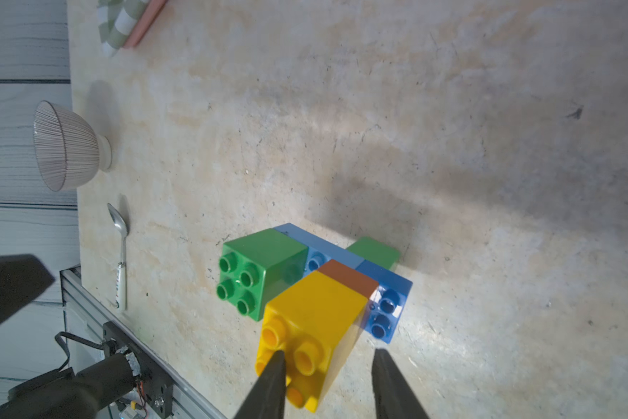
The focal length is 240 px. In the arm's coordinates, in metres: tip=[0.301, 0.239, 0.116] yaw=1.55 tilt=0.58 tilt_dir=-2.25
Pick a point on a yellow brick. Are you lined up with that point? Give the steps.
Yellow brick: at (313, 305)
Where the gripper would land: (335, 354)
Offset right in the picture ≈ -0.008 m
Offset up in the picture ≈ 0.018 m
Picture right, in the arm's axes = (cos(yaw), sin(yaw)) = (cos(1.55), sin(1.55)) = (0.021, 1.000)
Picture up, in the arm's axes = (-sin(yaw), cos(yaw)) = (-1.000, 0.021)
Move = offset right · picture right + offset up · picture up = -0.008 · (0.021, 1.000) + 0.018 · (-1.000, 0.021) = (-0.018, -0.008) m
Target = tip + move = (0.301, 0.239) + (-0.018, -0.008) = (0.283, 0.231) m
Length of the move = √((-0.018)² + (-0.008)²) = 0.01970 m
Lined up (within 0.02 m)? 0.01970 < 0.02, so yes
